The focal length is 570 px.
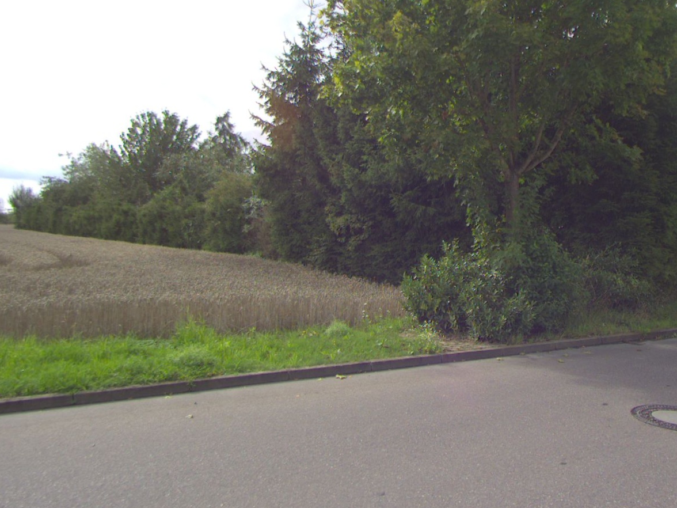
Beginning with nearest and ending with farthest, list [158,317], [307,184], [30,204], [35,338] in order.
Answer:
1. [35,338]
2. [158,317]
3. [307,184]
4. [30,204]

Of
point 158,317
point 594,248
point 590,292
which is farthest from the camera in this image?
point 594,248

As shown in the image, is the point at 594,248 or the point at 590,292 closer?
the point at 590,292

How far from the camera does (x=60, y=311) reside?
7.33m

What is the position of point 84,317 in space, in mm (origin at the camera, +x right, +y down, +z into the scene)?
(-3118, 745, 7316)

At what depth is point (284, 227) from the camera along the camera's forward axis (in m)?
20.6

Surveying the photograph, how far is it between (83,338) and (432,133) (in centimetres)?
510

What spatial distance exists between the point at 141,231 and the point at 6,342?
94.5 ft

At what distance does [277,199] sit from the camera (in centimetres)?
2061

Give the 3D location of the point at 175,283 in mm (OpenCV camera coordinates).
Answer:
(-2670, 465, 9631)

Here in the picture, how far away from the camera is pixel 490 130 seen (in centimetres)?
837

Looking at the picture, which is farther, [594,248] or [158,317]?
[594,248]

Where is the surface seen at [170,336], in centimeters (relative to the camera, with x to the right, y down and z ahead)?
(-211, 99, 737)

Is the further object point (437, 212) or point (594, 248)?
point (437, 212)

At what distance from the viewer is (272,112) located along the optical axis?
68.2ft

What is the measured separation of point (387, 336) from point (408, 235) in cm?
786

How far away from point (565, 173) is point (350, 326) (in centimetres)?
482

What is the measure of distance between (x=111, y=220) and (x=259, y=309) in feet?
108

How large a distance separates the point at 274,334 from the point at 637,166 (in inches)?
307

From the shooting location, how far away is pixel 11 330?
7058 millimetres

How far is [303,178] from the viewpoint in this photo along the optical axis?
67.7 ft

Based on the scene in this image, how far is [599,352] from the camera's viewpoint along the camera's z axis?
7363 mm

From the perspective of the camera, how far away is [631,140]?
10658mm
